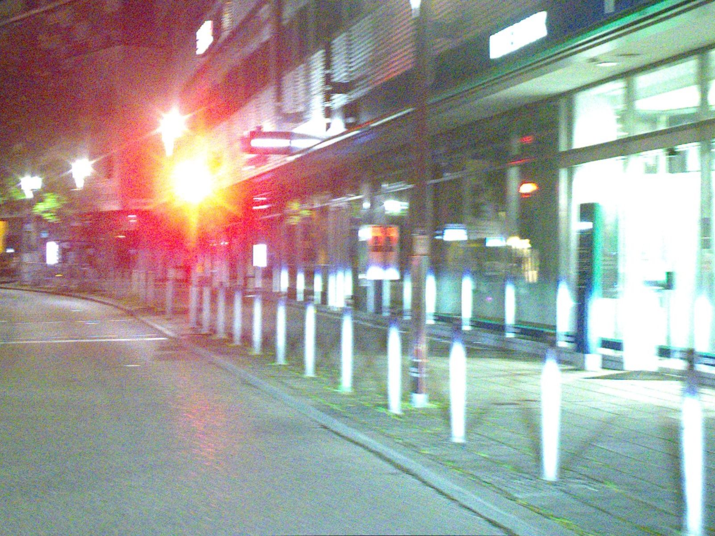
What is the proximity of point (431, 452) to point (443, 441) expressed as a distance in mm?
610

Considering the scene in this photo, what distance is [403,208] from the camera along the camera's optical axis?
29.7 m

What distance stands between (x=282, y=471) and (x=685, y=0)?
17.1 ft

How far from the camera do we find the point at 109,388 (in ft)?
56.7

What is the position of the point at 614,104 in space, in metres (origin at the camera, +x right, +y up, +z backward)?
(3.48, 2.21, -20.67)

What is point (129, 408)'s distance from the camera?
1493cm

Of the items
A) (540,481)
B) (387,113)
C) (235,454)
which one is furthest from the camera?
(387,113)

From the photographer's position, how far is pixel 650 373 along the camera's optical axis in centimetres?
1769

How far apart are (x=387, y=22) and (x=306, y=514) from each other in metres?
15.9

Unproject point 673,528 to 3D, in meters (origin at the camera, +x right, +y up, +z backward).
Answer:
(1.63, -1.33, -7.86)

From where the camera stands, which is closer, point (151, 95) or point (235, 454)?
point (235, 454)

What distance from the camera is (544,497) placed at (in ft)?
28.9

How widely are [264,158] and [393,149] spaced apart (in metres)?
8.45

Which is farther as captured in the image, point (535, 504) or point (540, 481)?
point (540, 481)

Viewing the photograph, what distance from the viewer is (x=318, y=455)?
11.3m

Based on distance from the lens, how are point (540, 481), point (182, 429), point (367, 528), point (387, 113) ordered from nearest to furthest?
point (367, 528) → point (540, 481) → point (182, 429) → point (387, 113)

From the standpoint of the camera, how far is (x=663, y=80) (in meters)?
18.1

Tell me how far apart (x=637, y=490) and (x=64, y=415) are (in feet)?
22.4

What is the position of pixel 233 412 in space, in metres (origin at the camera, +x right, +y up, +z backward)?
(-1.17, -1.36, -14.47)

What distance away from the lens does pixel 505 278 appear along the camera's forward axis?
25.1 meters

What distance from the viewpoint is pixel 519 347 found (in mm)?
22258

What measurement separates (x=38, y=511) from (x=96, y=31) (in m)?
71.4
